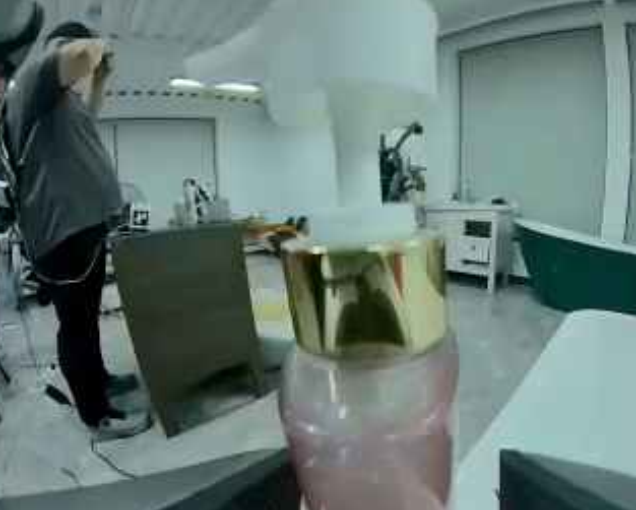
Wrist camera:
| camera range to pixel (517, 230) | 89 in |
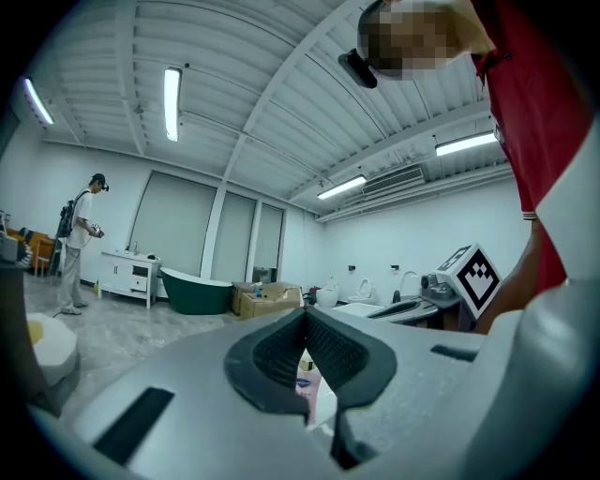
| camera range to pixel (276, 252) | 154 in |
